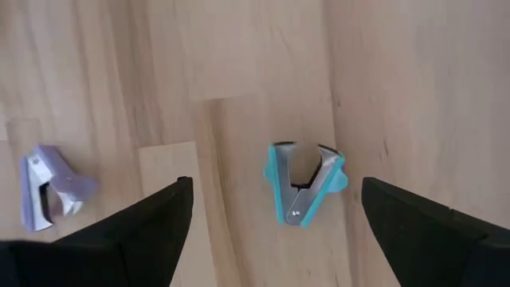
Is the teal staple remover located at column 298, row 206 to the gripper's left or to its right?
With the gripper as reference, the teal staple remover located at column 298, row 206 sits to the right.
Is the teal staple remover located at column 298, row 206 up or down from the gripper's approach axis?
In the gripper frame, the vertical direction toward the teal staple remover located at column 298, row 206 is down.
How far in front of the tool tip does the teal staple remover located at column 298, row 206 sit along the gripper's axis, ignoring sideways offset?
The remaining forward travel before the fingers are even with the teal staple remover located at column 298, row 206 is 4.0 centimeters.
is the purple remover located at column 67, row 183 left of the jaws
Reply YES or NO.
YES.
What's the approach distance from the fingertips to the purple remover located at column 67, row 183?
Along the gripper's pointing direction, the purple remover located at column 67, row 183 lies ahead of the fingertips by 5.4 centimeters.
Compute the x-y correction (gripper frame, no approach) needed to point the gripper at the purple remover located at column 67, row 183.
To center the purple remover located at column 67, row 183 on the tool axis, the gripper moves 13.6 centimeters to the left and 2.6 centimeters down.
